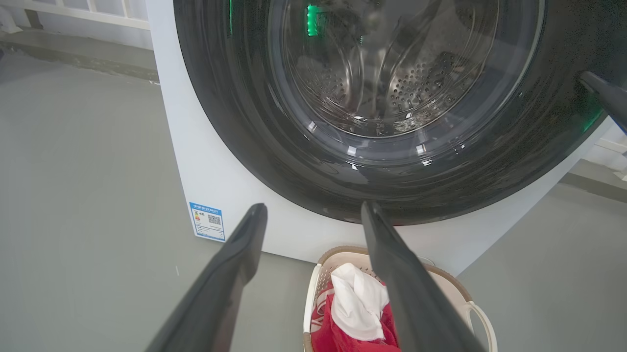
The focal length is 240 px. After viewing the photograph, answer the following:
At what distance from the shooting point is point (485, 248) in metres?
0.451

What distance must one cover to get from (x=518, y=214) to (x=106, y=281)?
31.11 inches

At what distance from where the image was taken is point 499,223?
407 mm

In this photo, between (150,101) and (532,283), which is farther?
(150,101)

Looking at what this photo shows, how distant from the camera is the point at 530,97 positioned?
0.267 metres

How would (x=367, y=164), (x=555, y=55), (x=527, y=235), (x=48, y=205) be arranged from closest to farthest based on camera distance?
(x=555, y=55) → (x=367, y=164) → (x=48, y=205) → (x=527, y=235)

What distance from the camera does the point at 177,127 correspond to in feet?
1.304

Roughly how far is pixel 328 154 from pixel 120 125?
855mm

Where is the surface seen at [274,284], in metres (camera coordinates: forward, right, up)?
(0.530, -0.085, -0.258)

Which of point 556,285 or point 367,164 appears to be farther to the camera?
point 556,285

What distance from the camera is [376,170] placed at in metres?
0.373

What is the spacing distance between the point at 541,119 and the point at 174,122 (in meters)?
0.512

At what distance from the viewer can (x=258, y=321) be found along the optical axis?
46.7 cm

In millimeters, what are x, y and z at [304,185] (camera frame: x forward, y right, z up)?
(386, -13, -26)

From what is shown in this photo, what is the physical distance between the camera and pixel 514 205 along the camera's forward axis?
0.380m

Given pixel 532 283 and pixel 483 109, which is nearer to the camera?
pixel 483 109

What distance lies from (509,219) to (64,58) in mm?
1684

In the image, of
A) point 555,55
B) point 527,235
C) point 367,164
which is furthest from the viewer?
point 527,235

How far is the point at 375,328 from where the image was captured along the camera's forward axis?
1.230ft

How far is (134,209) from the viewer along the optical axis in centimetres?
61.6

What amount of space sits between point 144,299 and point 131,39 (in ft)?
3.662

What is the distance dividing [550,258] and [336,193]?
853 millimetres

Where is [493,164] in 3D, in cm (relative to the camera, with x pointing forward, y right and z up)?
(31.5, 24.1, 0.6)
